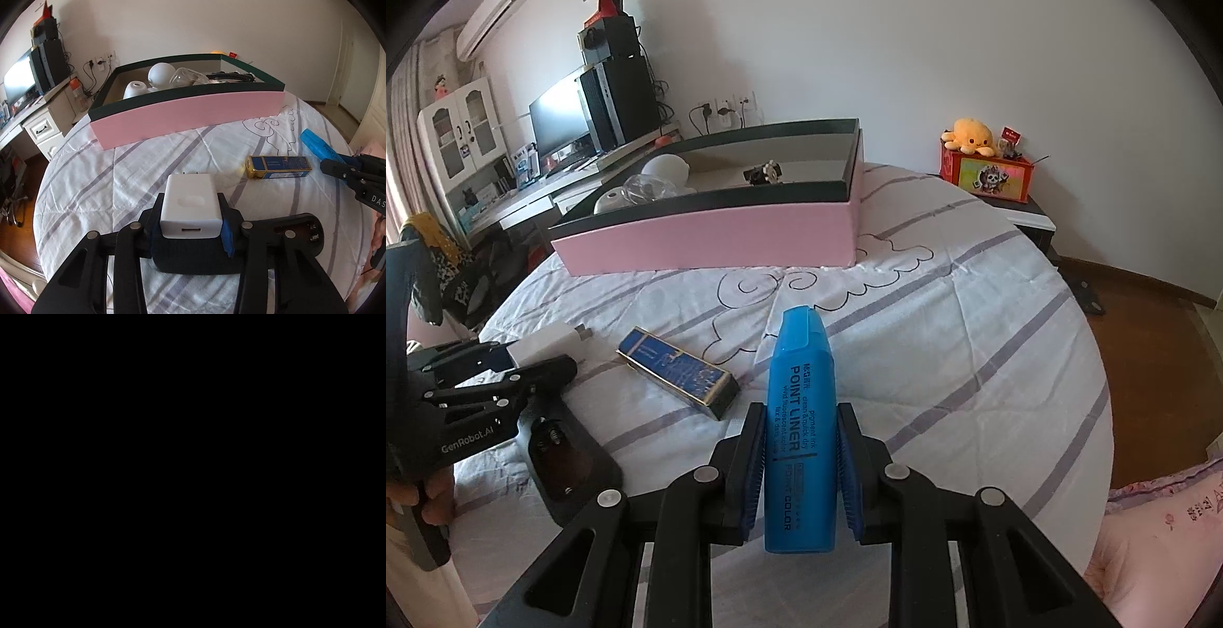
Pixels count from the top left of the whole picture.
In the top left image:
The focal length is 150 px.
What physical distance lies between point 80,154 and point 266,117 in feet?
0.922

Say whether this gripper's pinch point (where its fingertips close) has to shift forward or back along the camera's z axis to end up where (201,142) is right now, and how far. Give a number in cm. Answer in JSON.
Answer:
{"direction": "forward", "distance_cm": 3.9}

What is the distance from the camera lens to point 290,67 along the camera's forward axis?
1260mm

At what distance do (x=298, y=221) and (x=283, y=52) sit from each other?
1880 mm

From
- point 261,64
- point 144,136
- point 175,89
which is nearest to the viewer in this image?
point 175,89

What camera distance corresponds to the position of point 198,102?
163mm

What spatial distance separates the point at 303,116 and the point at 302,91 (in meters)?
2.197

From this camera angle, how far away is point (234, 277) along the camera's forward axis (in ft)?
0.251

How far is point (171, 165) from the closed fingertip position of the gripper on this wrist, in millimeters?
38

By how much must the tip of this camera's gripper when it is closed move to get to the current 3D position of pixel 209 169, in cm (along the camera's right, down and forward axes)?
(1.9, -2.4, 1.3)

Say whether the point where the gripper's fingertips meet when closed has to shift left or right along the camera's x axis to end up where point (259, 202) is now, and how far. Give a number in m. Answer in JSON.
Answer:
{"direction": "right", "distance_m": 0.063}

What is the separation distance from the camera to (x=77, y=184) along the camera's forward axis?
5.16 inches

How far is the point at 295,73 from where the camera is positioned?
4.348 ft

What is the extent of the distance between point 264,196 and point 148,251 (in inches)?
4.26

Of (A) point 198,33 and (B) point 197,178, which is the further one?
(A) point 198,33

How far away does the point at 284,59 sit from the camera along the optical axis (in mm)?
1169

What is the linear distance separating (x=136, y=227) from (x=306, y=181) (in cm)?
16.9

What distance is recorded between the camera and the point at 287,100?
24.9 centimetres

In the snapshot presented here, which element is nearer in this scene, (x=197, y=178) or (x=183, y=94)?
(x=197, y=178)

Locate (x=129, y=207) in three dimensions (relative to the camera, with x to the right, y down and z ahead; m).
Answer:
(-0.053, 0.043, 0.118)

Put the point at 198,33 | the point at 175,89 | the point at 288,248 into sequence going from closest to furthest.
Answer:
1. the point at 288,248
2. the point at 175,89
3. the point at 198,33

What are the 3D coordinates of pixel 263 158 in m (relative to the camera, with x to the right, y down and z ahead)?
(0.074, -0.001, 0.137)

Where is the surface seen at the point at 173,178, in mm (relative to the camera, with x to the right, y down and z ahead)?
(-13, 15, 116)

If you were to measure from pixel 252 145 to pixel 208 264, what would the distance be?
0.445 ft

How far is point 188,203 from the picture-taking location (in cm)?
9.3

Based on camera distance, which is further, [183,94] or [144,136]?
[144,136]

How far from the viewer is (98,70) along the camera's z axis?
0.873 metres
